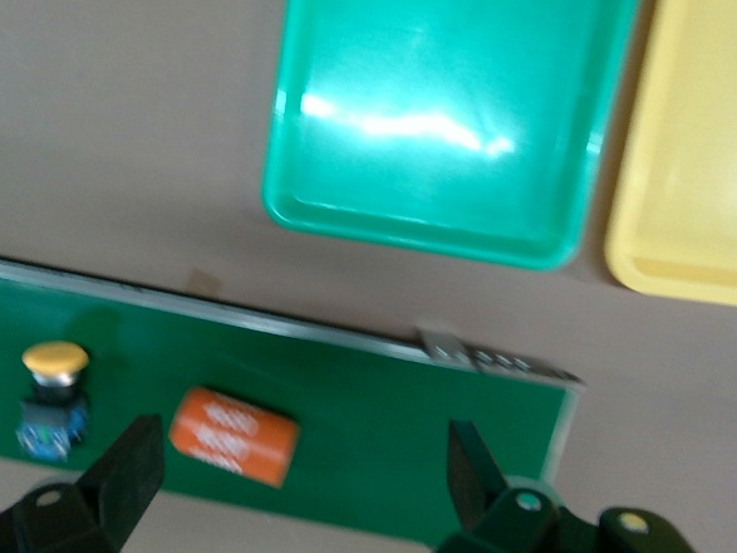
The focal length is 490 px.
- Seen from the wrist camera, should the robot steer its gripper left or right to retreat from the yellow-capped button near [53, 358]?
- right
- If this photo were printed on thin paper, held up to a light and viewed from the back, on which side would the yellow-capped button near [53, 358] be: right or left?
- right
